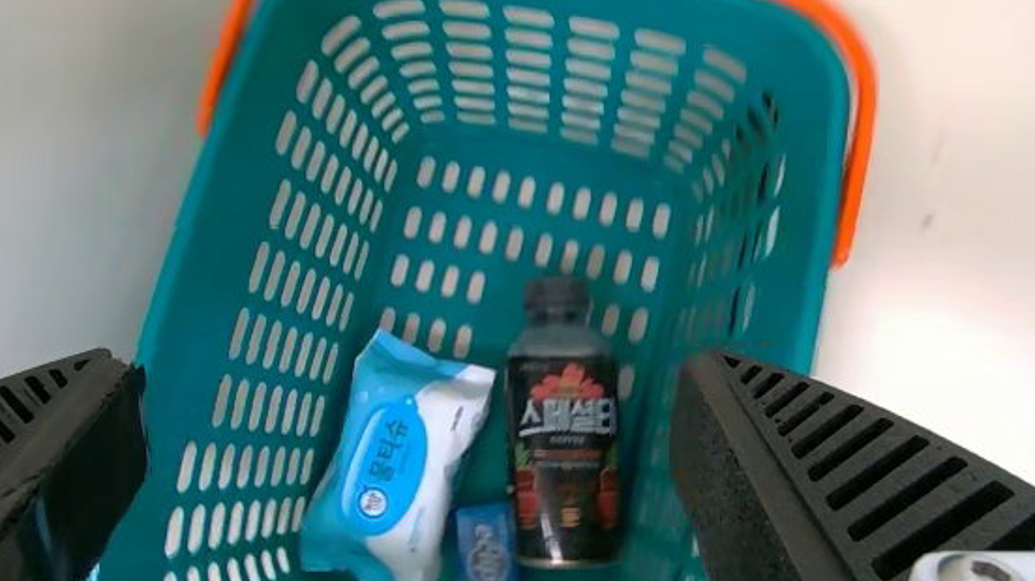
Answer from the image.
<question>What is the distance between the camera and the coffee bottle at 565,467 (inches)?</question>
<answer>Its depth is about 15.8 inches.</answer>
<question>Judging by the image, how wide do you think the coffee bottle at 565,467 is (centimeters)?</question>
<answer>The coffee bottle at 565,467: about 6.2 centimeters.</answer>
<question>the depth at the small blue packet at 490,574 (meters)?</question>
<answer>0.440 meters from the camera.</answer>
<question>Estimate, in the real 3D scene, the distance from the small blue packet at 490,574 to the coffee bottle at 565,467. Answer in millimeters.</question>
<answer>My estimate is 91 millimeters.</answer>
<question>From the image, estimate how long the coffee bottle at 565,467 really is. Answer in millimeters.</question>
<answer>It's 163 millimeters long.</answer>
